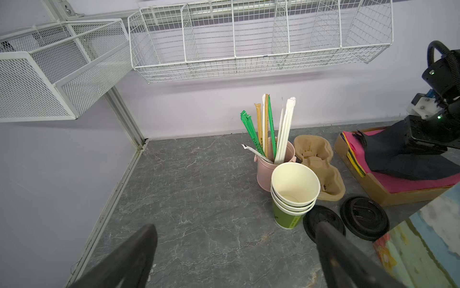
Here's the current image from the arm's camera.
**Question:** If the gripper were to line up with the black lid at pixel (363, 215), would it shift left or right?
**Answer:** Right.

**Question:** The black lid at pixel (363, 215): still ahead of the fingertips after they advance 100 millimeters in the direction they face? True or false?
**Answer:** True.

